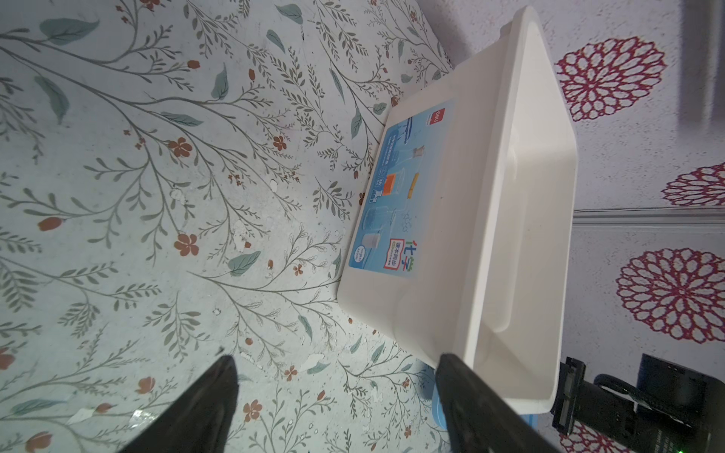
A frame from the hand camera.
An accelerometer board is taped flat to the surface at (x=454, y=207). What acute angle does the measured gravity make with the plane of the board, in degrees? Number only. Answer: 9
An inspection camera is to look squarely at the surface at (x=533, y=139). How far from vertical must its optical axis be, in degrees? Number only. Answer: 87
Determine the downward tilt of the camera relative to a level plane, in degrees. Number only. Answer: 47
